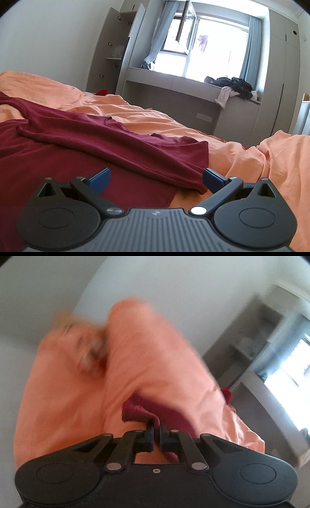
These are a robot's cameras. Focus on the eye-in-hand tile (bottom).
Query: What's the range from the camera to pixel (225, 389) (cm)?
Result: It's roughly 121.5 centimeters from the lens.
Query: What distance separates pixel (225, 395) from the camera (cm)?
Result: Its depth is about 118.8 centimeters.
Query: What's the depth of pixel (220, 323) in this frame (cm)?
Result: 158.1 centimeters from the camera.
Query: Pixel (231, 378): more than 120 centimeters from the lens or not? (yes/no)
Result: Yes
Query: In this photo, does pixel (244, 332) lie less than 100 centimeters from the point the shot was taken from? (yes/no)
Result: No
